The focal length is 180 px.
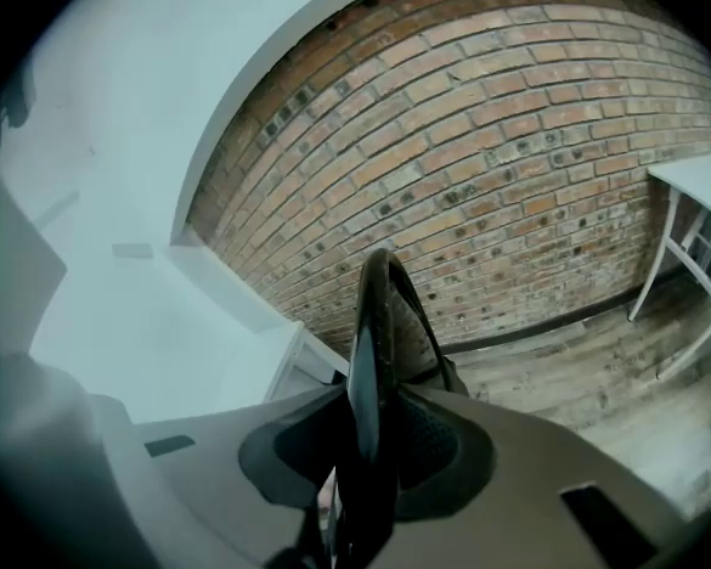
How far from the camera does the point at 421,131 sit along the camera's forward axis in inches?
14.43

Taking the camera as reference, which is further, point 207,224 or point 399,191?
point 207,224

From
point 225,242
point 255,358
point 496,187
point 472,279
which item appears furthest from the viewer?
point 225,242

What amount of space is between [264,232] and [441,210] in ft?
2.137

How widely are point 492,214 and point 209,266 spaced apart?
1.233 metres

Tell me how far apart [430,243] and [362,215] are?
0.771 ft

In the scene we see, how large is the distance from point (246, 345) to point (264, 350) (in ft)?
0.882

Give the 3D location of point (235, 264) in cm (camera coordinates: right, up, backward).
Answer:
(-62.6, 10.9, -87.3)

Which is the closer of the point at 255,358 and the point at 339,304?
the point at 255,358

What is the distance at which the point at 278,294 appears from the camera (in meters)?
0.948

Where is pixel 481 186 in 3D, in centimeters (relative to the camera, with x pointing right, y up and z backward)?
(33.6, 27.1, -40.3)

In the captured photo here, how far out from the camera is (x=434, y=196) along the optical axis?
46.2 cm

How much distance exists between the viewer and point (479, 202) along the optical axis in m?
0.432

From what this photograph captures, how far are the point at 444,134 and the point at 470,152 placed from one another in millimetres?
82

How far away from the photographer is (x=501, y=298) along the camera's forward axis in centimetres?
61.7

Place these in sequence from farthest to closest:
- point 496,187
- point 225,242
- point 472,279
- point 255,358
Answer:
point 225,242 → point 255,358 → point 472,279 → point 496,187

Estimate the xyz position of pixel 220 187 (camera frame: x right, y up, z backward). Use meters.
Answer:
(-0.528, 0.379, -0.595)

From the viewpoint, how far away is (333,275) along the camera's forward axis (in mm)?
758

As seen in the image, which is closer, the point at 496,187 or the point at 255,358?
the point at 496,187

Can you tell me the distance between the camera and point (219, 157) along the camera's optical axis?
511mm

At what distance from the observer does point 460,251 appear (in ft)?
1.790

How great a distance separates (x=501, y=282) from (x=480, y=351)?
0.468 metres

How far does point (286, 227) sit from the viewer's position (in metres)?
0.657
